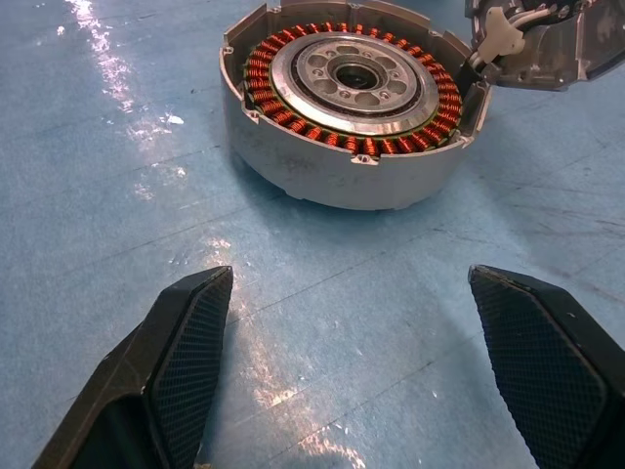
Q1. Which is farther out, the spot at (292, 223) or the spot at (95, 313)?
A1. I think the spot at (292, 223).

Q2. Next, the distance between the spot at (371, 244) and the spot at (292, 223). A rough figure will do.
A2. Around 29 mm.

Q3. Camera-wise, the spot at (195, 331) or the spot at (68, 282), which is closer?
A3. Pretty sure it's the spot at (195, 331).

Q4. If you stretched a string from the spot at (95, 313) straight to the spot at (68, 282), how long would it be? A rough figure will do.
A4. Looks like 15 mm.

Q5. Depth to the spot at (87, 234), please. A rough figure will do.
A5. Maybe 129 mm.

Q6. how far away is the spot at (330, 33) from the spot at (87, 234)
A rough figure will do.
A6. I get 120 mm.

